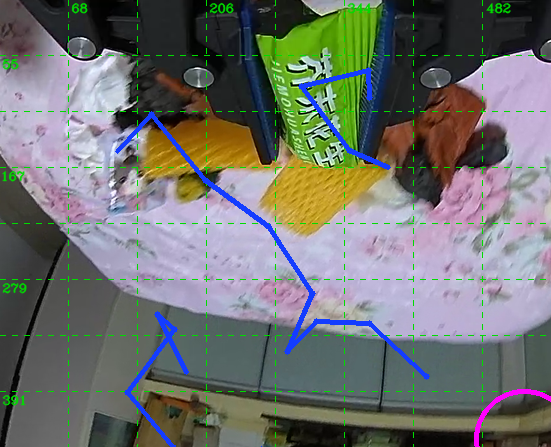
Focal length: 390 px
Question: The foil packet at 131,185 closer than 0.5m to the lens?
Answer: yes

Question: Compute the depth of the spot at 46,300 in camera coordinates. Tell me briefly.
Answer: Estimated at 1.093m.

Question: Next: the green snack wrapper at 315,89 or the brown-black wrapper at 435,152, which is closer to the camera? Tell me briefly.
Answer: The green snack wrapper is the nearer one.

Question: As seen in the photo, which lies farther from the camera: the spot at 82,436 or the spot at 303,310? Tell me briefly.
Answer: The spot at 82,436 is more distant.

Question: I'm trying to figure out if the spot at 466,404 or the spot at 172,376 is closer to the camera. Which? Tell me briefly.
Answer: The spot at 466,404, by the look of it.

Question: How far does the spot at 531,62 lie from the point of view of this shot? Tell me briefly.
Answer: Estimated at 0.173m.

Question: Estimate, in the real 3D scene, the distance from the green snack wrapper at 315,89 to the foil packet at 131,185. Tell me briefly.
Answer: Roughly 0.250m.

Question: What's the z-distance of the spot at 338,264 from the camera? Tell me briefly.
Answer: About 0.403m from the camera.

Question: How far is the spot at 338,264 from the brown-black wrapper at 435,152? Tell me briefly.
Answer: Straight line: 0.224m.

